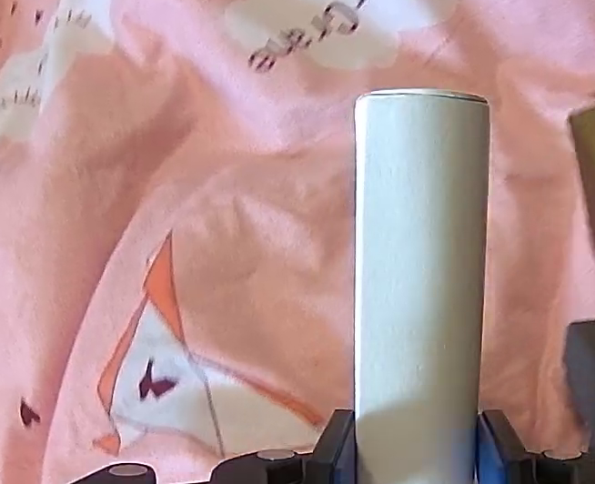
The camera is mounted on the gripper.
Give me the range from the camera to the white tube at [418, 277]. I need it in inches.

4.8

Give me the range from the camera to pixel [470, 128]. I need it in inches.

4.8

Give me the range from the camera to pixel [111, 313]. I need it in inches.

13.1

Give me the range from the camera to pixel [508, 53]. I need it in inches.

16.5

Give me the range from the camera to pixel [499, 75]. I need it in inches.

16.4

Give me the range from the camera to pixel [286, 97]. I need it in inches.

15.7

